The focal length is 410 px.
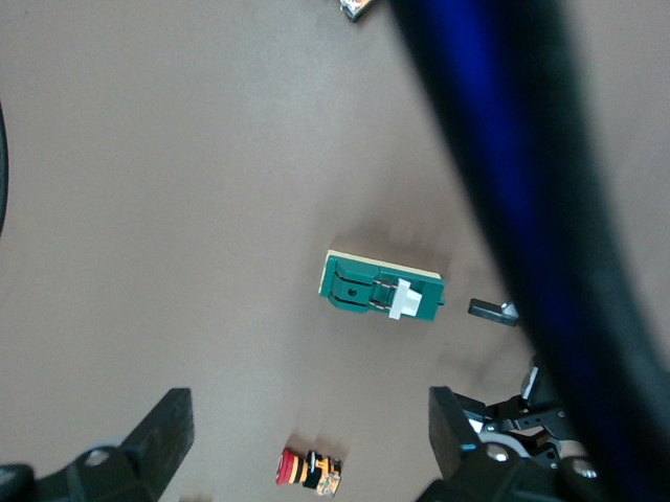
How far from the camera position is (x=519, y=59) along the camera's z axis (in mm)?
349

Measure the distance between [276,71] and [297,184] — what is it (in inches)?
4.11

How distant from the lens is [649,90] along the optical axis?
36.2 cm

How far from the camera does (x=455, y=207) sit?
0.401 meters

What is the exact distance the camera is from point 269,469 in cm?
51.1

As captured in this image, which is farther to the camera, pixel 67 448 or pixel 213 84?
pixel 67 448

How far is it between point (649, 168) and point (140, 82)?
1.601 feet

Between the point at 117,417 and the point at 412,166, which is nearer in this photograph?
the point at 412,166

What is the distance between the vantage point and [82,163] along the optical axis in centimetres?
39.9

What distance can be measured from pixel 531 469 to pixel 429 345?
1.162 ft

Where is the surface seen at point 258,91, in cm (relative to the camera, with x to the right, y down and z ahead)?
(-7.4, -15.0, 37.4)

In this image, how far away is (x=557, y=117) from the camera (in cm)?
36.3

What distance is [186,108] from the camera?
1.248 ft

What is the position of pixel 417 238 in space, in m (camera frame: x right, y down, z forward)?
(0.081, -0.014, 0.412)

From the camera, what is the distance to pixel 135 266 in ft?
1.414

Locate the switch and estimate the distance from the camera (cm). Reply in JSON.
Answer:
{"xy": [379, 290], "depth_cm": 39.6}

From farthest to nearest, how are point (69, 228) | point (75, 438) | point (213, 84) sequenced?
point (75, 438) > point (69, 228) > point (213, 84)

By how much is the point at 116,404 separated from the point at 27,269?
7.36 inches
